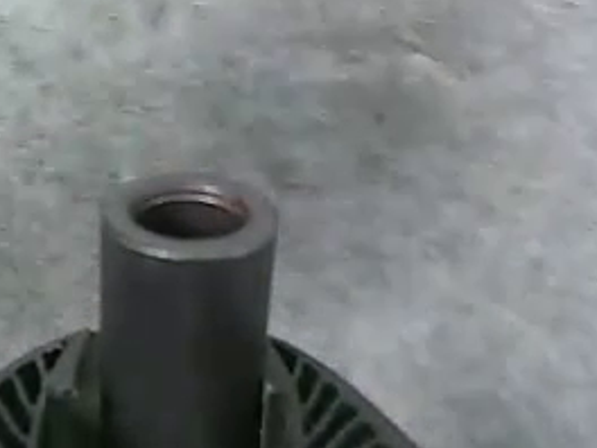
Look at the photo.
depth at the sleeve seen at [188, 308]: 4 inches
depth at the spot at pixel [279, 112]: 11 inches
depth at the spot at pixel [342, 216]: 10 inches
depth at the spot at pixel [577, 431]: 9 inches
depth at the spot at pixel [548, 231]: 10 inches
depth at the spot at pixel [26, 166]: 10 inches
